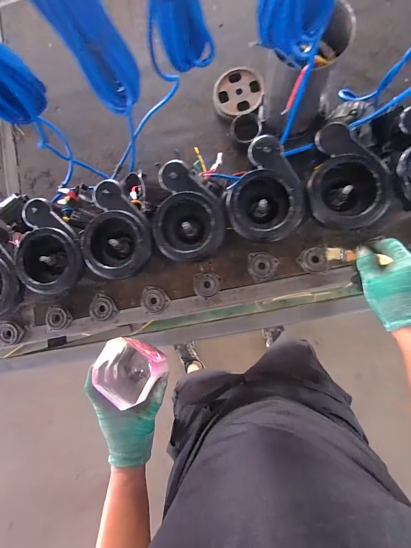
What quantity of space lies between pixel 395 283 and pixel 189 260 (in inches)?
11.66

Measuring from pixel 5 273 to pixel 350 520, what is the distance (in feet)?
1.856

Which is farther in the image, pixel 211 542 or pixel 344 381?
pixel 344 381

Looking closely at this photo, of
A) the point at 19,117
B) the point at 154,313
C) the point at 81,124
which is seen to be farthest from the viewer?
the point at 81,124

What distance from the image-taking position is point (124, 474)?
1.169 feet

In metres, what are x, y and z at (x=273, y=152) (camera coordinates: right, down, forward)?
(0.109, -0.193, 0.402)

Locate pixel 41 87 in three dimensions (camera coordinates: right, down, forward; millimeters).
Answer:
(-214, -243, 328)

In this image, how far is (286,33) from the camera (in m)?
0.281

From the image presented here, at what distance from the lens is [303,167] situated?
495 mm

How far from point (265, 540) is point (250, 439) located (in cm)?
11.5

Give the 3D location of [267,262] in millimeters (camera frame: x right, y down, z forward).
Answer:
(136, -25, 555)

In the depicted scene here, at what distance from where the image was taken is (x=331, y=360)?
1.319 m

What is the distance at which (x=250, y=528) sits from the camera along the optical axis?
0.681ft

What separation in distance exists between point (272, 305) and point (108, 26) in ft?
3.604

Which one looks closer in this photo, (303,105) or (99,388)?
(99,388)

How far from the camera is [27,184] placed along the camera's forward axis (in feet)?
2.115

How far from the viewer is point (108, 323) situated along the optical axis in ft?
2.072

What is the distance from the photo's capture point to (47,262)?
43.8 centimetres

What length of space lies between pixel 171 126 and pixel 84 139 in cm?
27.1

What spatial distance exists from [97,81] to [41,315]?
55.9cm

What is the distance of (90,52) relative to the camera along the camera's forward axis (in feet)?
0.851

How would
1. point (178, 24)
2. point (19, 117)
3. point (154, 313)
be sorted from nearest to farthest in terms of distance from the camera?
point (178, 24)
point (19, 117)
point (154, 313)
